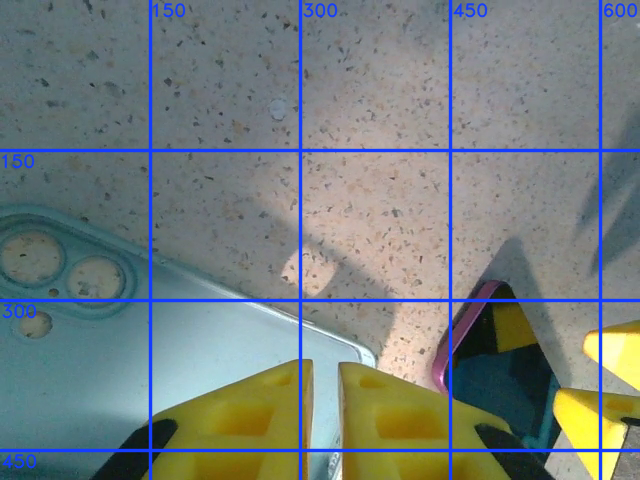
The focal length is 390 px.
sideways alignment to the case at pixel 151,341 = 6 cm to the left
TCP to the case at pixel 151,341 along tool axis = 3 cm
